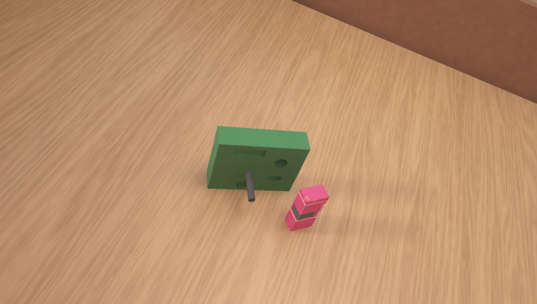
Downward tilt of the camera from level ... 48°
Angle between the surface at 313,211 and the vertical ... 0°
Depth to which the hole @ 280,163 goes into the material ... 9 millimeters
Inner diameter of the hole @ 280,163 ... 18 millimeters
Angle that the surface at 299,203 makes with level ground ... 90°
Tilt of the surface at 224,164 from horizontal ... 90°
